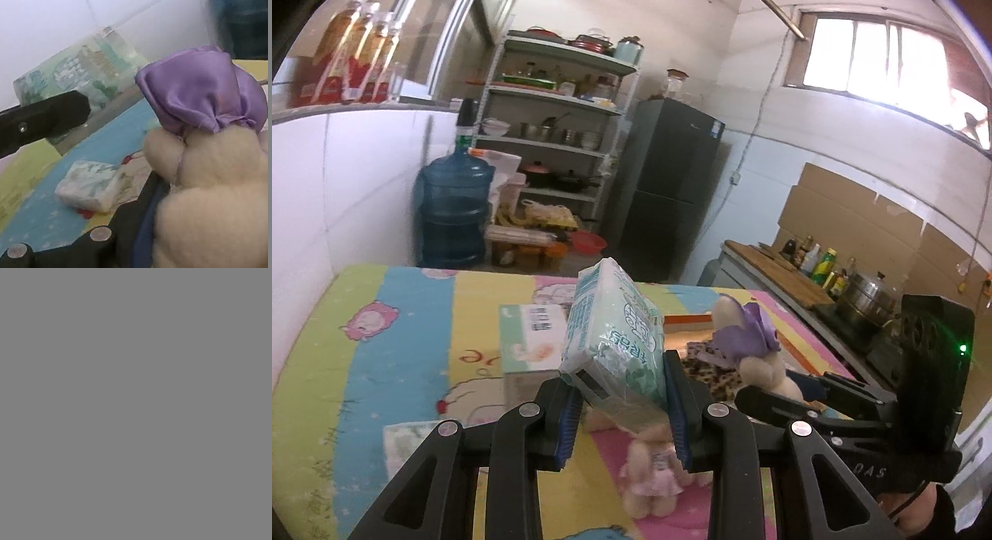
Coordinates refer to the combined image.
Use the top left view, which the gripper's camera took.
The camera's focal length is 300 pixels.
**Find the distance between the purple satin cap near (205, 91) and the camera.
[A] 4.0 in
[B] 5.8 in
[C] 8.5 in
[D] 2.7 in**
[A]

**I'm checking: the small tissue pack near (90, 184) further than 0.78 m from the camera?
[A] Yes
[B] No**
[B]

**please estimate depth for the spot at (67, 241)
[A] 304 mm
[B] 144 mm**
[A]

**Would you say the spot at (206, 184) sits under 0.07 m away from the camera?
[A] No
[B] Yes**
[A]

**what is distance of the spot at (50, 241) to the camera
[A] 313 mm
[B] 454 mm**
[A]

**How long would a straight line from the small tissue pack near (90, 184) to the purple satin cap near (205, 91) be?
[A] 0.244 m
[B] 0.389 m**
[A]

